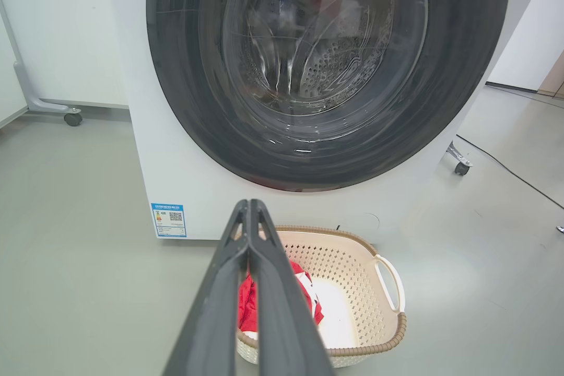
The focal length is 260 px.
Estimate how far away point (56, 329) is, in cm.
46.5
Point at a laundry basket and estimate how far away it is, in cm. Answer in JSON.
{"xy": [350, 272], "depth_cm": 54.7}
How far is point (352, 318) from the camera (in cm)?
51.8
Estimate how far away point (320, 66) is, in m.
0.422
